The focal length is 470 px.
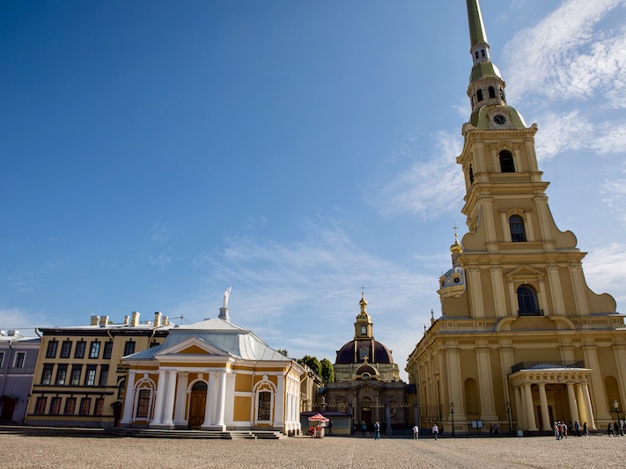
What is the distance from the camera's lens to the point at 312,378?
62691 millimetres

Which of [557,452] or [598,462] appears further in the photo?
[557,452]

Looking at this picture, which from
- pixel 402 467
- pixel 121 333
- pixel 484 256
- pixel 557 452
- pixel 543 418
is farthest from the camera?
pixel 121 333

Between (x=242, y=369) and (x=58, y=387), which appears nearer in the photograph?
(x=242, y=369)

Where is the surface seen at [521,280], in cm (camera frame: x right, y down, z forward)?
(1643, 361, 3650)

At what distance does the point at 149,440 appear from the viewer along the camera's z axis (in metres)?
23.9

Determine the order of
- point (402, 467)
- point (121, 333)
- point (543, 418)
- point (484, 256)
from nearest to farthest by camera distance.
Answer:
point (402, 467) → point (543, 418) → point (484, 256) → point (121, 333)

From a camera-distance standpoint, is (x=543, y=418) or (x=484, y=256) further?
(x=484, y=256)

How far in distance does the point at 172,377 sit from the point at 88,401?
1730 centimetres

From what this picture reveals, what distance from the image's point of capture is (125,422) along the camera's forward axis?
99.7 ft

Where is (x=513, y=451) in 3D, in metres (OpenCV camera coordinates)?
(8.27, 8.95, 19.11)

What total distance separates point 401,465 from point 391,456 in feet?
13.1

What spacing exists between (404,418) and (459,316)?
32403 millimetres

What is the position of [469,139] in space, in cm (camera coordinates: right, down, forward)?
(1398, -846, 4150)

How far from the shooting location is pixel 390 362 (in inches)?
3038

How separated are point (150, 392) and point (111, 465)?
19059 mm

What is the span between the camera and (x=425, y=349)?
4628cm

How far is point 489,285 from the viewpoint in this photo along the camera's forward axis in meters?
36.4

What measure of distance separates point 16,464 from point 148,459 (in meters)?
3.55

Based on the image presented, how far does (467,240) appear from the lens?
3776cm

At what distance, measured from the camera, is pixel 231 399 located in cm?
2948

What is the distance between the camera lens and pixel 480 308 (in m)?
35.7

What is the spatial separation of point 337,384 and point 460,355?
34.1 m
